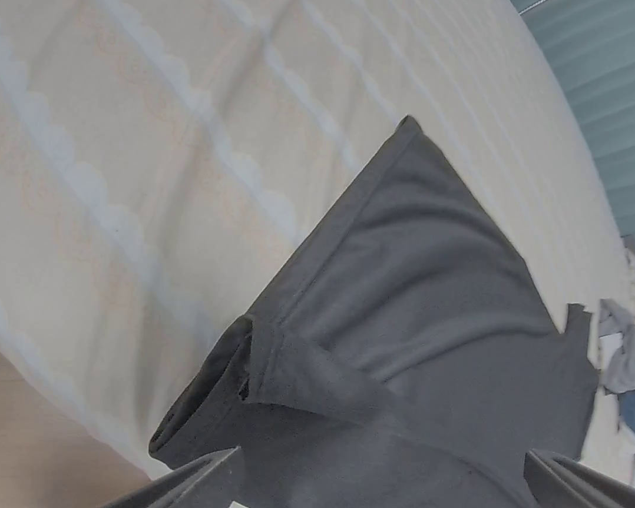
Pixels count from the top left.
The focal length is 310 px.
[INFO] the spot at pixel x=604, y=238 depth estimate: 71.9 cm.
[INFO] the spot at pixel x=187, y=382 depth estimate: 13.7 cm.
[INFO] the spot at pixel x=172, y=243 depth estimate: 14.9 cm.
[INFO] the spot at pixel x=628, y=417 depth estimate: 52.2 cm.
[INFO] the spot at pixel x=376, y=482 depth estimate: 15.6 cm.
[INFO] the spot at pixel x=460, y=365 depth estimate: 21.2 cm.
